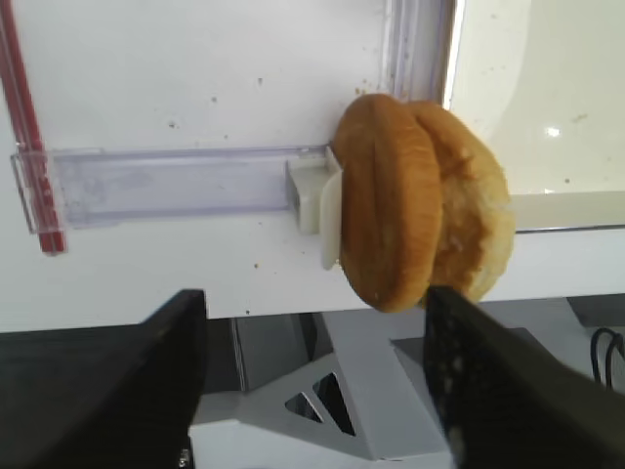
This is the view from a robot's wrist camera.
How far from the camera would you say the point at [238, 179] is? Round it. 24 cm
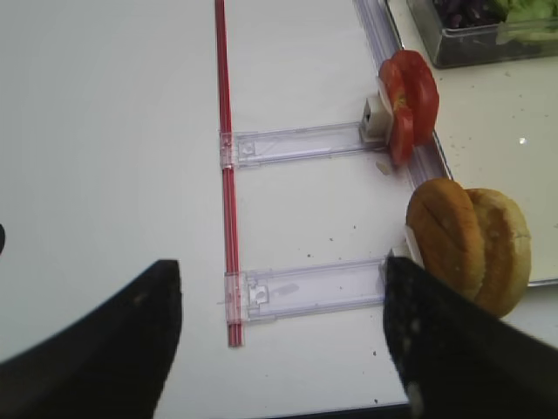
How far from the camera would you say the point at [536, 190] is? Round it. 36 cm
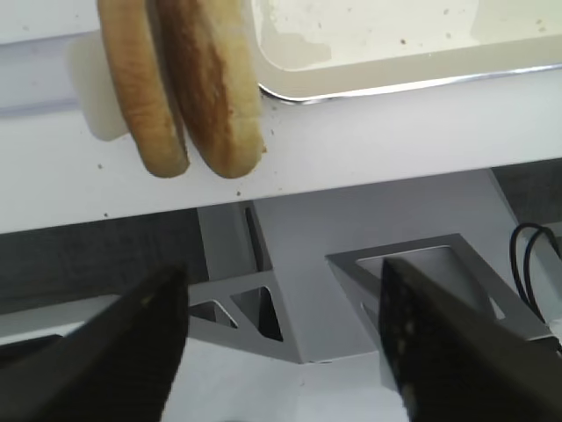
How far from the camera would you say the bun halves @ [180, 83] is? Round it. 18 cm
